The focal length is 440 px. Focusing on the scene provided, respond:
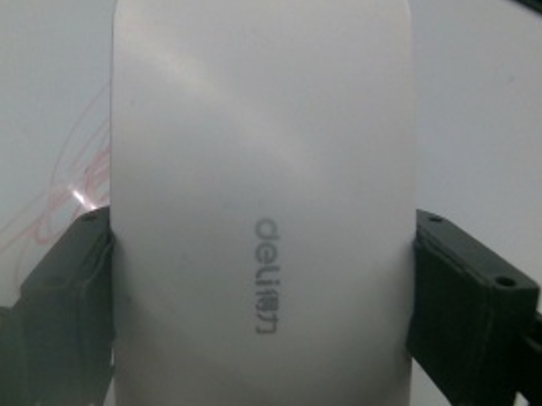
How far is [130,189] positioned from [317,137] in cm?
3.7

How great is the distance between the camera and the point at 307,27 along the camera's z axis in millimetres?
87

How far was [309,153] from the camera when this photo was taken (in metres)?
0.09

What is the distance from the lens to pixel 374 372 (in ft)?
0.29

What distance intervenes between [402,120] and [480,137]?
0.11 meters

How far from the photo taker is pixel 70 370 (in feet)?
0.22

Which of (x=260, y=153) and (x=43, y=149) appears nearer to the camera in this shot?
(x=260, y=153)

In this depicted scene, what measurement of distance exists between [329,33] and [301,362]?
0.06 metres

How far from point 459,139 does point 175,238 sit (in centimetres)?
14.4

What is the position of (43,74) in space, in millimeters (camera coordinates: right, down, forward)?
(-106, -60, 195)

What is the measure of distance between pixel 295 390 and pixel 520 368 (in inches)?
1.47

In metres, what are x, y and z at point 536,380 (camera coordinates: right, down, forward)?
(0.039, 0.027, 0.070)

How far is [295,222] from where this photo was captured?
84 mm

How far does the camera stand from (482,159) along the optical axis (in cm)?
18.4

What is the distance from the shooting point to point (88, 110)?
190 mm

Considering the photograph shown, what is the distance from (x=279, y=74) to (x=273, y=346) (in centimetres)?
5.2

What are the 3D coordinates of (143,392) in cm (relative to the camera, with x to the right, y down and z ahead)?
(-2.5, 3.7, 8.4)

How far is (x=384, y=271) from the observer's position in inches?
3.45

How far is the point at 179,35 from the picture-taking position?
3.32 inches

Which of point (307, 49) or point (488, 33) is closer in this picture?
point (307, 49)

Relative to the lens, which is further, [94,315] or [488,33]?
[488,33]
